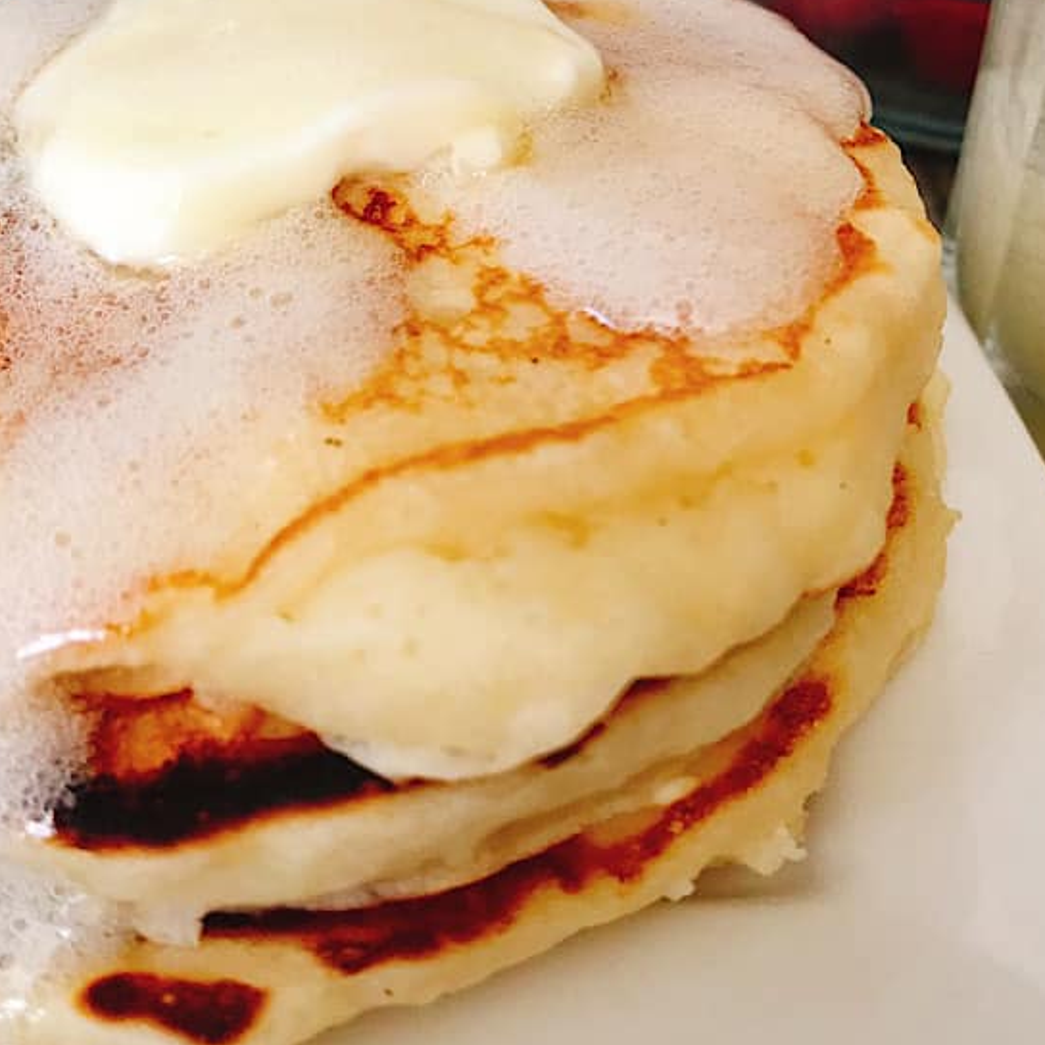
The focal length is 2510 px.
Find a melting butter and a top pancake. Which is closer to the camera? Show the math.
Melting butter: at (287, 85), depth ≈ 19.5 cm
Top pancake: at (321, 506), depth ≈ 17.1 cm
Depths: 17.1 < 19.5
Closer to the camera: top pancake
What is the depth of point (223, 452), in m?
0.174
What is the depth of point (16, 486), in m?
0.177
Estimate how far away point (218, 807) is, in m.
0.173
